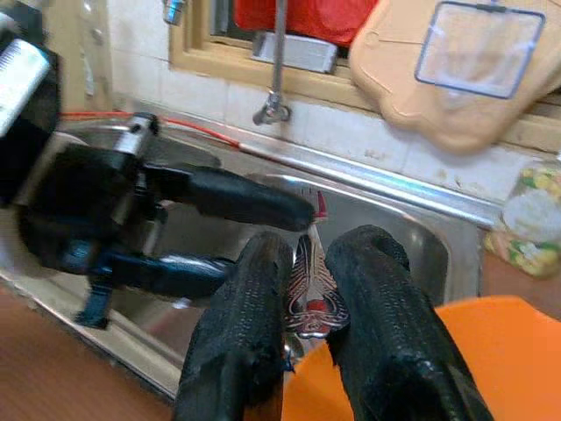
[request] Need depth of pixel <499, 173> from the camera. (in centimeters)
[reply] roughly 51.5 cm
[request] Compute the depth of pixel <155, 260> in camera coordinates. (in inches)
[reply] roughly 5.9 in
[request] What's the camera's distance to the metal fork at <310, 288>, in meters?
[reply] roughly 0.091 m
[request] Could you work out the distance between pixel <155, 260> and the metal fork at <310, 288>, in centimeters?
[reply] roughly 8.5 cm
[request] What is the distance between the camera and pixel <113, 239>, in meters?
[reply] roughly 0.154 m
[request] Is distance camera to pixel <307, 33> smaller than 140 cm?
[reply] yes
